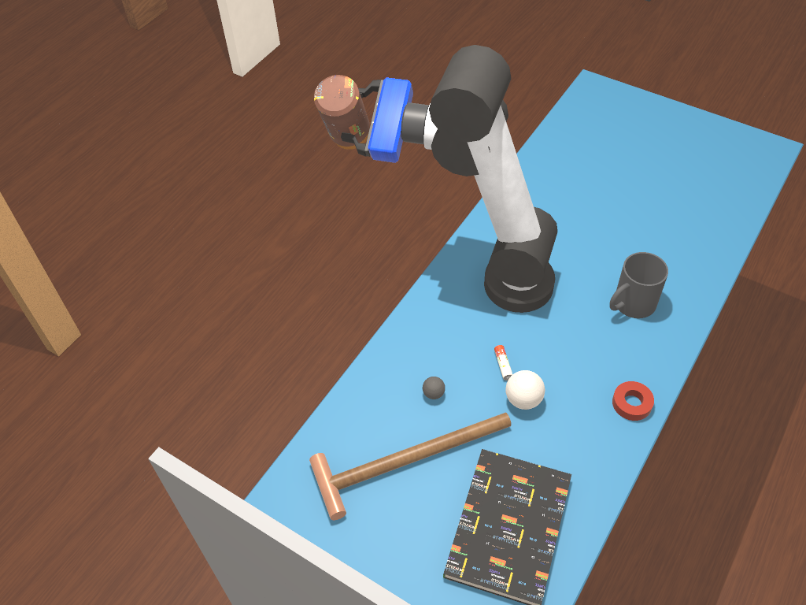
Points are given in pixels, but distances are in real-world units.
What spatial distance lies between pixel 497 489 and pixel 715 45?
2.69 m

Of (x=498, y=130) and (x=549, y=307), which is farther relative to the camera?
(x=549, y=307)

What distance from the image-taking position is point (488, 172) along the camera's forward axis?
1363 mm

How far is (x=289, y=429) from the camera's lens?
236.8 cm

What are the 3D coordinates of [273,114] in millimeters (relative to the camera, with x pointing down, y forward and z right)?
(-716, 3203, -494)

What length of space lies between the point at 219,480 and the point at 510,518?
118.0 centimetres

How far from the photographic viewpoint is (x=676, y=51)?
132.84 inches

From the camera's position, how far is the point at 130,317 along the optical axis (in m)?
2.62

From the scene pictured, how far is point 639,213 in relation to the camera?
1728 millimetres

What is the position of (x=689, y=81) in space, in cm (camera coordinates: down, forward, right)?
(-85.7, 325.7, 111.3)

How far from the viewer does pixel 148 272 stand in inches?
107.79

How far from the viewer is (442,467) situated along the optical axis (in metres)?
1.39

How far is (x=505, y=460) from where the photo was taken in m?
1.38

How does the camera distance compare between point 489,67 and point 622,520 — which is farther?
point 622,520

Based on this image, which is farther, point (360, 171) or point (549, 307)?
point (360, 171)

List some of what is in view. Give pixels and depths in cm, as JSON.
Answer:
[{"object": "ball", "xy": [525, 389], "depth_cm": 140.6}, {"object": "battery", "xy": [503, 361], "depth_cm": 149.3}]

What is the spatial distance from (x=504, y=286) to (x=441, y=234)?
1245mm

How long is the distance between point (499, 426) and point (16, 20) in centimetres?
321.1
